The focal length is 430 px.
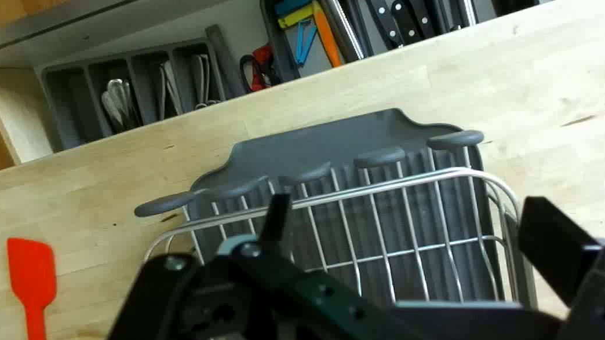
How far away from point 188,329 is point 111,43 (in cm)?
60.9

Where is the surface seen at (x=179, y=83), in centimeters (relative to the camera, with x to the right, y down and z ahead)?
(-18.0, -12.7, 63.0)

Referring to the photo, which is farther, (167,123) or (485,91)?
(167,123)

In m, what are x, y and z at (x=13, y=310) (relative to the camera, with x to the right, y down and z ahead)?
(-0.360, 0.176, 0.552)

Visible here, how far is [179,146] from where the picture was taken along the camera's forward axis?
1.541 feet

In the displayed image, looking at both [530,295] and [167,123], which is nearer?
[530,295]

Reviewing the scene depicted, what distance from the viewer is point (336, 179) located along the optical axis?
1.317 feet

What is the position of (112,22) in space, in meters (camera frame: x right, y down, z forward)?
(-0.231, -0.180, 0.528)

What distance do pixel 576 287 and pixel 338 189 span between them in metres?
0.284

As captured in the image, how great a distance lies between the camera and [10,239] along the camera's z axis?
522 mm

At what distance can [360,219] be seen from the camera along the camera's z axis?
16.14 inches

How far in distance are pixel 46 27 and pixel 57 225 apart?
0.226m

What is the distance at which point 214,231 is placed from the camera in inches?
17.01

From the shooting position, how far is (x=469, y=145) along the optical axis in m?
0.378

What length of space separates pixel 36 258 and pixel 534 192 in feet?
1.862

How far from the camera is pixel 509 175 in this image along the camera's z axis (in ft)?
1.399

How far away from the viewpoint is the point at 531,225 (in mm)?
148

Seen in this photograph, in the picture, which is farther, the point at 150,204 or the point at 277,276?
the point at 150,204

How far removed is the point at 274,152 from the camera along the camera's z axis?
432mm

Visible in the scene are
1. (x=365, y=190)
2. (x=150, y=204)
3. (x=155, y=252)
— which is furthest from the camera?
(x=155, y=252)

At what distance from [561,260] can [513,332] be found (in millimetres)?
56

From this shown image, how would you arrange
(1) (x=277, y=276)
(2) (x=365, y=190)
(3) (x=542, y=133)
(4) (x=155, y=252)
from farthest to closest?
(4) (x=155, y=252) > (3) (x=542, y=133) > (2) (x=365, y=190) > (1) (x=277, y=276)

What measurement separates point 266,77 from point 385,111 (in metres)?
0.218
